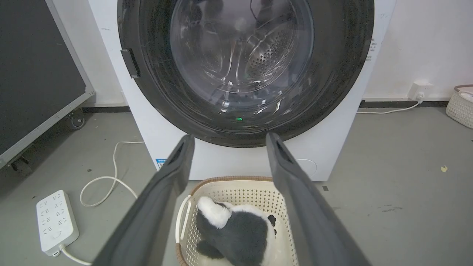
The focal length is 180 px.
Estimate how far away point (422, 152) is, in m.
0.745
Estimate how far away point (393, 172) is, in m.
0.680
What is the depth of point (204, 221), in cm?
46.3
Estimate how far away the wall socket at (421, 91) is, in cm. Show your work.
Real size ≈ 10.1 cm
Endpoints: (411, 87), (428, 95)
Size in the image = √((428 − 411)² + (95 − 87)²) = 19 px
Depth = focal length × real size ÷ size in the image = 180 × 10.1 ÷ 19 = 95.7 cm
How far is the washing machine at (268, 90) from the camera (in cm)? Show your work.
Real size ≈ 59.9 cm
Endpoints: (122, 90), (364, 90)
Size in the image = 364 − 122 = 242 px
Depth = focal length × real size ÷ size in the image = 180 × 59.9 ÷ 242 = 44.6 cm
